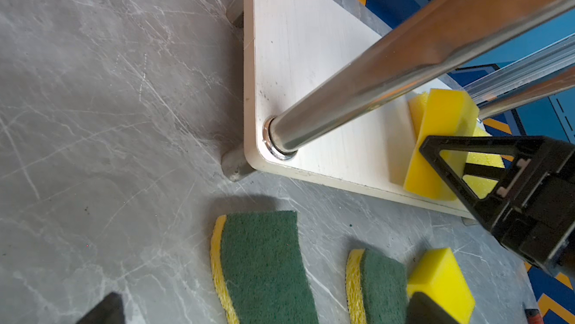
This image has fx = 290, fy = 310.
Would the yellow sponge at (438, 277) survive a crop that discards everything to the right of the gripper? no
For someone facing the lens head-on, which arm, right or left, could reach the yellow sponge at (438, 277) without crossing their body? left
